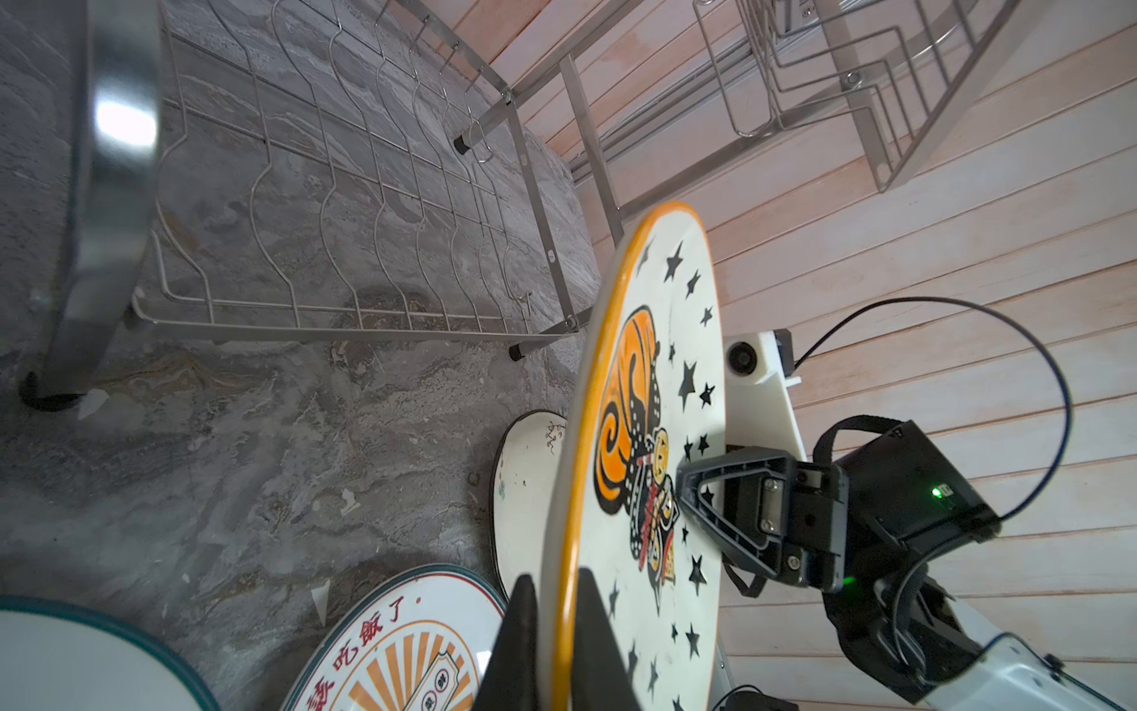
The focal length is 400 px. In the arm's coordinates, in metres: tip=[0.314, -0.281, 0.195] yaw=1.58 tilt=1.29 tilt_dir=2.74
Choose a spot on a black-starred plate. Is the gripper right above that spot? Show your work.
Black-starred plate: at (651, 343)
Where the gripper would land: (240, 625)
Gap right in the picture ≈ 0.024 m
Gap up in the picture ≈ 0.073 m
Picture right, in the arm's axes = (cos(yaw), sin(yaw)) = (cos(1.58), sin(1.58)) = (-0.009, 1.000)
Picture up, in the arm's axes = (-sin(yaw), cos(yaw)) = (-1.000, -0.009)
Move = gap right × picture right + gap up × picture up = 0.024 × (-0.009, 1.000) + 0.073 × (-1.000, -0.009) = (-0.073, 0.023) m
Goal = tip + move = (0.314, -0.281) + (-0.073, 0.023) = (0.241, -0.258) m
Length of the move = √((-0.073)² + 0.023²) = 0.077 m
Lined up (within 0.02 m)? 0.077 ≥ 0.02, so no
